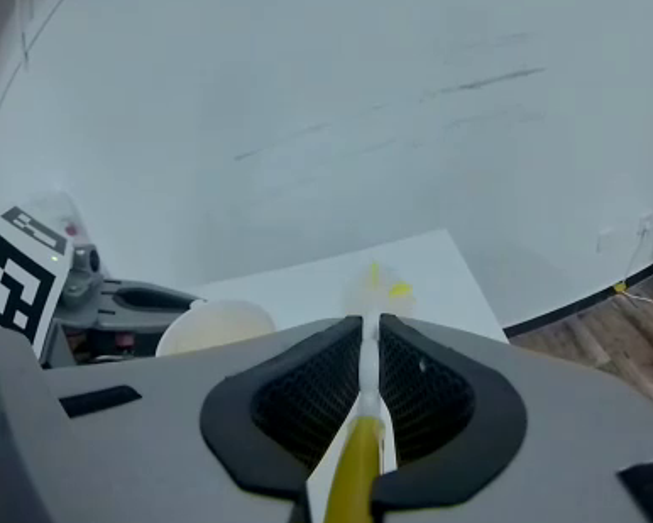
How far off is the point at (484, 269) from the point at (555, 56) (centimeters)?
~76.6 cm
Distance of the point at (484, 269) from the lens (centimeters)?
~84.5 cm
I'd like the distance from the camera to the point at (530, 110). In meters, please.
~0.519 m
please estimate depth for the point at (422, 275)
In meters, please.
~0.474 m
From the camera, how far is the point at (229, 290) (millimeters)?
~713 mm
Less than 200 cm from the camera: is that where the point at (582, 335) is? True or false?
True
